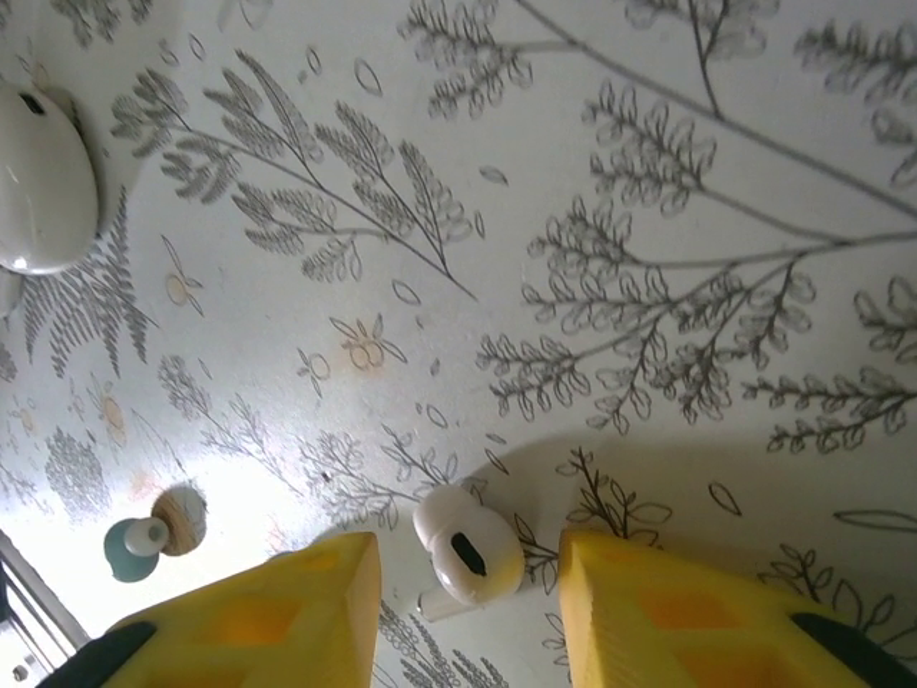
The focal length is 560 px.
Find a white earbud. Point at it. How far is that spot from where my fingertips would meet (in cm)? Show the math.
Where the fingertips would meet: pixel (469, 556), depth ≈ 9.3 cm
White earbud: pixel (467, 549), depth ≈ 9.6 cm
Ahead = object depth - fingertip depth = 9.6 - 9.3 = 0.3 cm
Right of the fingertips ≈ 0.0 cm
Down from the fingertips ≈ 0.0 cm
Total distance = √(ahead² + right² + down²) = √(0.3² + 0.0² + 0.0²) = 0.3 cm
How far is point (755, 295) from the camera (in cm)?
7.1
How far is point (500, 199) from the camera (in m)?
0.087
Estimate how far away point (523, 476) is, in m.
0.098
